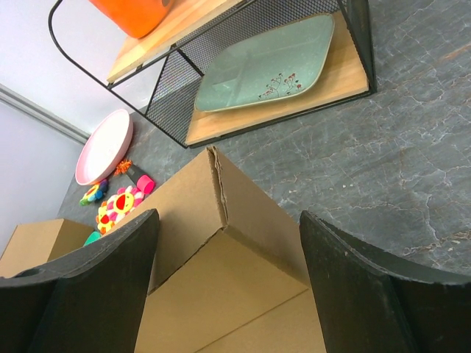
- Of the gripper's left or right sides in the wrist camera view, which one lacks the orange mug?
- Right
- A person stands in front of the camera, facing it. Which of their hands, left or right, is farther from the orange mug?
- Left
